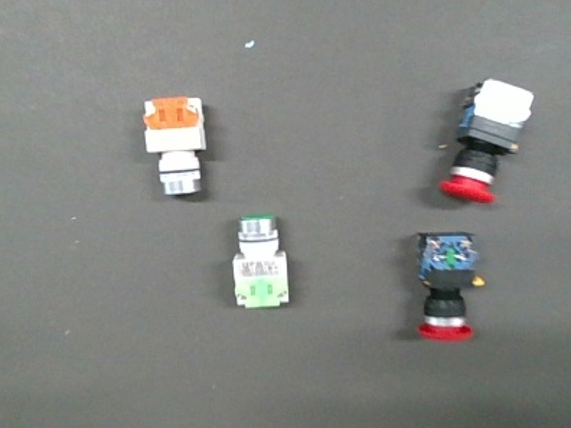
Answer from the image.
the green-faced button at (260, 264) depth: 382 mm
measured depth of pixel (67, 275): 408 mm
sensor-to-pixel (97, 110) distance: 399 mm
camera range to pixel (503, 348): 420 mm
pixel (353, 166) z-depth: 406 mm
